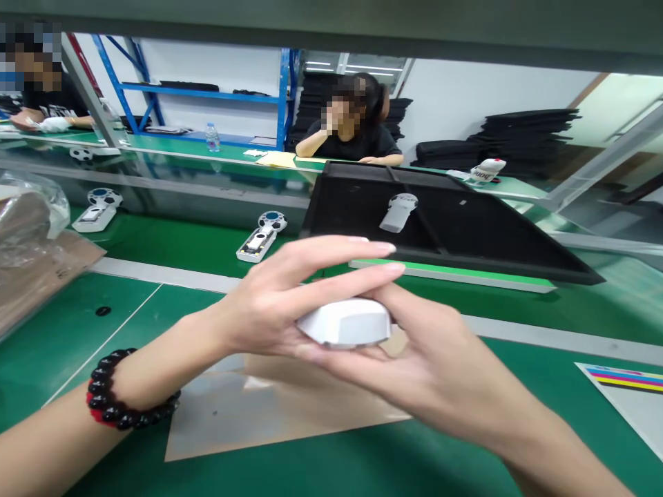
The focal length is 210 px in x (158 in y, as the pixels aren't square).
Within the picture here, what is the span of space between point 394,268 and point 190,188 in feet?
2.47

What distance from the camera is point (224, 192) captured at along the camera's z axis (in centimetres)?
63.6

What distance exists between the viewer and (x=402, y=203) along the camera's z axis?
56.1 centimetres

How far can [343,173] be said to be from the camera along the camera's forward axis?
2.739ft

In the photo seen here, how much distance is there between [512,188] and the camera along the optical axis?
3.874 ft

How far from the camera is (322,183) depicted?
67.5cm

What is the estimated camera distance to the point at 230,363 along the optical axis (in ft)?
0.73

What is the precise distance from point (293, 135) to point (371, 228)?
9.198ft

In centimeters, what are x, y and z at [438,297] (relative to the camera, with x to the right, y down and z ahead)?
(19.4, 12.1, 45.1)

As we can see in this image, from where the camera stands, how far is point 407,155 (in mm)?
3015

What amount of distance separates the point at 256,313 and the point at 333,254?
59 millimetres

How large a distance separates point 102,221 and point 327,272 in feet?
1.69

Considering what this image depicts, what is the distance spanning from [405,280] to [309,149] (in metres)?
1.08

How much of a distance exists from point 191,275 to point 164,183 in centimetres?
50.9

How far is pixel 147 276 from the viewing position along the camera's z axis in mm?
311

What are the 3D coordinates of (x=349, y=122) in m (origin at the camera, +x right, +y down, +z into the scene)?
(0.079, -0.790, 1.043)

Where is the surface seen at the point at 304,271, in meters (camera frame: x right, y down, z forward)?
(-0.016, 0.017, 0.119)

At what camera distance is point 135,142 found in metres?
2.78
